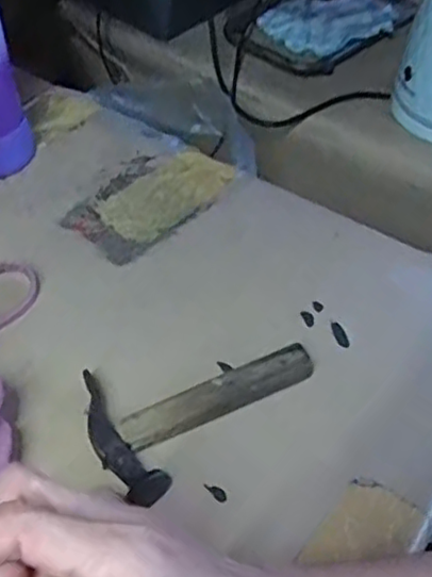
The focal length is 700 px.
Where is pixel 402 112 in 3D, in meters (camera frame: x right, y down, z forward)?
(0.206, -0.191, 0.802)

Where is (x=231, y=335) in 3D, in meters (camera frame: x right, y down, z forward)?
(0.013, 0.039, 0.572)

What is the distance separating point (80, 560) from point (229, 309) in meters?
0.379

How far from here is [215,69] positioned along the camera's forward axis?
858 millimetres

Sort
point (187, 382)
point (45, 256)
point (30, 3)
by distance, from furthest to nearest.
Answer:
point (30, 3), point (45, 256), point (187, 382)

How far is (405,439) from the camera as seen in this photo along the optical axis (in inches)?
22.52

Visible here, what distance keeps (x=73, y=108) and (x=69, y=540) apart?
2.060ft

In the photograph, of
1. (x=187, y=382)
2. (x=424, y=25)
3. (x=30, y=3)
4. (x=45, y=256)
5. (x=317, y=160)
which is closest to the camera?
(x=187, y=382)

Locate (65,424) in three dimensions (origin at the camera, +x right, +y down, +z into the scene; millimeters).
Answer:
(-116, 105, 533)

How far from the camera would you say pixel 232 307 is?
59.2cm

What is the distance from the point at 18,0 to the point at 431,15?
23.59 inches

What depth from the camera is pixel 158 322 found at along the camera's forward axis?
583 millimetres

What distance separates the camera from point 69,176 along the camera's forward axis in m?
0.719

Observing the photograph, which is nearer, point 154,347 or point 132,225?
point 154,347

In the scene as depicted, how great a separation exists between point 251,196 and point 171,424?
0.283m

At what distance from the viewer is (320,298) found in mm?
600

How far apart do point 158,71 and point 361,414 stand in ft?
1.851

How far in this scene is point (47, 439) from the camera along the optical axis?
529 millimetres

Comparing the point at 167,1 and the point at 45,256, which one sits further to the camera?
the point at 167,1

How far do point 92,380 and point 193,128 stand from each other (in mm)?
430

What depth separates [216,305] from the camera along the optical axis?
23.36 inches

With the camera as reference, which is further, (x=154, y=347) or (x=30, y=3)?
(x=30, y=3)

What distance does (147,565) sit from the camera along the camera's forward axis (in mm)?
226
